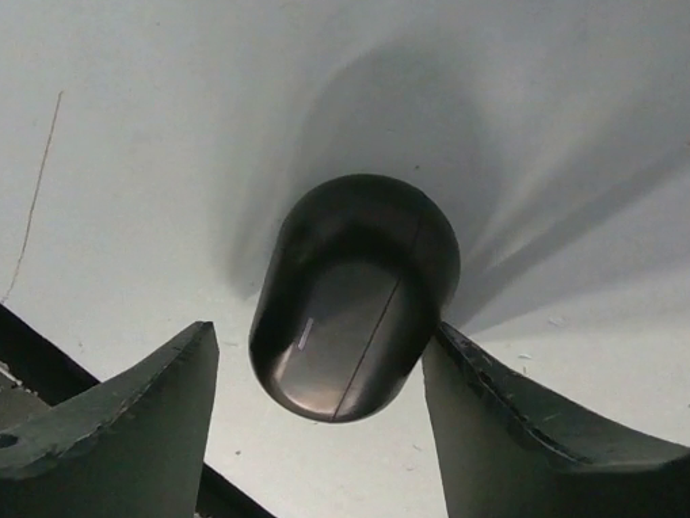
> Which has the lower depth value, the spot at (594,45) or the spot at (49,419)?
The spot at (49,419) is closer to the camera.
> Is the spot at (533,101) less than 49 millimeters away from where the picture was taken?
no
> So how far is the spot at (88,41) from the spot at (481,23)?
About 80 millimeters, straight-line.
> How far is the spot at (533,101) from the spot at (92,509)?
Somewhere around 101 millimeters.
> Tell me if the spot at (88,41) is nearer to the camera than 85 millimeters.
no
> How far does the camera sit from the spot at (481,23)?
Estimated at 108 millimeters.
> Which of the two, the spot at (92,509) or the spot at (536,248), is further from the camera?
The spot at (536,248), by depth.
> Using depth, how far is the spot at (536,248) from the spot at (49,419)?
They're about 103 millimeters apart.
